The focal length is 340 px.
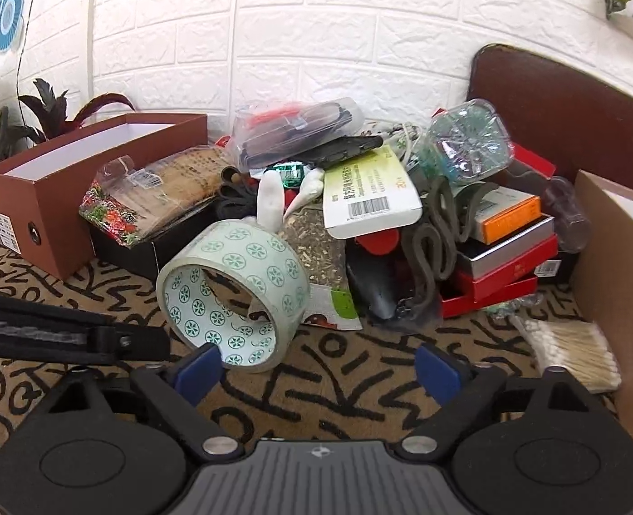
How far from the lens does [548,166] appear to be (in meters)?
0.256

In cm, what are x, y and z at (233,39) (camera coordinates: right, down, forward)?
(-11.8, -30.9, 40.0)

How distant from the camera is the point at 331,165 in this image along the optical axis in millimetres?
305

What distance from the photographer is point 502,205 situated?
9.85 inches

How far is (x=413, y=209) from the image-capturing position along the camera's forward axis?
0.697ft

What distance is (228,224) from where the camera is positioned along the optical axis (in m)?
0.202

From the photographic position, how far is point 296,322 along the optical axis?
0.204 metres

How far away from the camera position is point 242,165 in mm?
347

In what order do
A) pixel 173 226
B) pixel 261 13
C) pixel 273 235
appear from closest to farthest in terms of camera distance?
pixel 273 235
pixel 173 226
pixel 261 13

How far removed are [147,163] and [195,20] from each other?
0.251 meters

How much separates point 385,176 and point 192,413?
0.726ft

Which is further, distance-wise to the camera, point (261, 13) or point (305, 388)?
point (261, 13)

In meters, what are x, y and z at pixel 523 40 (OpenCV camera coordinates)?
(0.252, -0.269, 0.294)

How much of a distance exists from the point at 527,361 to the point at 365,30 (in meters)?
0.404

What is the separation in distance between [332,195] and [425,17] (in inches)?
11.22

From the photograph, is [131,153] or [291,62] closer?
[131,153]

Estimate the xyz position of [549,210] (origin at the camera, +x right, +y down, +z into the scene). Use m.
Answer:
(0.250, -0.052, 0.301)

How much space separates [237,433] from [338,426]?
6.0 cm

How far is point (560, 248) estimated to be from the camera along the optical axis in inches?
11.51

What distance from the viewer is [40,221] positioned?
23.5cm

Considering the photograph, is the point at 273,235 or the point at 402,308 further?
the point at 402,308

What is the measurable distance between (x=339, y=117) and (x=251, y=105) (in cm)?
15.5

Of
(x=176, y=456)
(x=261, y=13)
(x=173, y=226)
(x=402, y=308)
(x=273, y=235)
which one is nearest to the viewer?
(x=176, y=456)
